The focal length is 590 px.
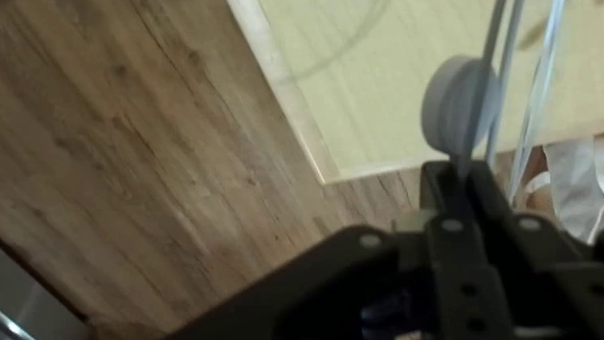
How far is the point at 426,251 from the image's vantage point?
4.67 inches

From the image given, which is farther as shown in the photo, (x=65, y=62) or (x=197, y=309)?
(x=197, y=309)

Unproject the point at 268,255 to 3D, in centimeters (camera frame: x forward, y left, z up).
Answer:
(184.8, 10.0, -26.2)

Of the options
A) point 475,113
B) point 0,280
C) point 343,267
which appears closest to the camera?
point 343,267

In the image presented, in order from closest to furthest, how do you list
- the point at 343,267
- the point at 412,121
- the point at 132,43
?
the point at 343,267, the point at 412,121, the point at 132,43

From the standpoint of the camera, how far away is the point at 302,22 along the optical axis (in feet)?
1.281

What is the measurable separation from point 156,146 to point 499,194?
152.5cm

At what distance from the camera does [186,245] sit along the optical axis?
73.79 inches

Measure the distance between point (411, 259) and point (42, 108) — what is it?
1604mm

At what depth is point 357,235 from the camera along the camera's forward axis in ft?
0.397

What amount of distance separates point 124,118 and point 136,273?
66.4cm

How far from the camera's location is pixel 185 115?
151.4 centimetres

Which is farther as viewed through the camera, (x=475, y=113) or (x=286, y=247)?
(x=286, y=247)

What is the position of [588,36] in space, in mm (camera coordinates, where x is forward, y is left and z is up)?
(369, -188, 88)

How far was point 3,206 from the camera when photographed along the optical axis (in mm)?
1852

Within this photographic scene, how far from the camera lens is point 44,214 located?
73.01 inches

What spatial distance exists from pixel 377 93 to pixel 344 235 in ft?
1.029

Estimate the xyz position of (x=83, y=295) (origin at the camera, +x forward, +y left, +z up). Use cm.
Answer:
(214.0, 75.3, -43.3)

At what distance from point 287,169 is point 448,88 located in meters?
1.434

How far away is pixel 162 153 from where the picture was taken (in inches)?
63.71

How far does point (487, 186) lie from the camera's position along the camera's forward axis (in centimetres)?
14.8

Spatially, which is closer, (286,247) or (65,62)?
(65,62)

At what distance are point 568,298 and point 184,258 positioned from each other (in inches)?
74.37
